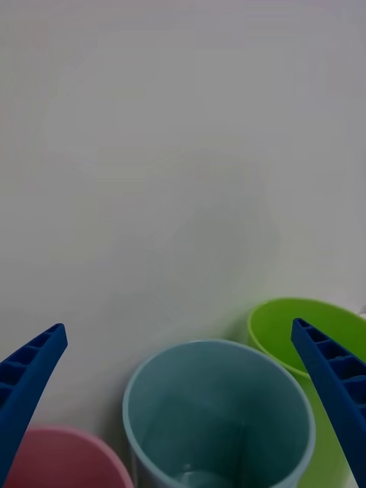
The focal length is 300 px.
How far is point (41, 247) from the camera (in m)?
0.220
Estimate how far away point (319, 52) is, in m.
0.349
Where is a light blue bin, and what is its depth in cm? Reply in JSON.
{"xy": [220, 415], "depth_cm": 35.1}
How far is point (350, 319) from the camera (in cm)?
40.4
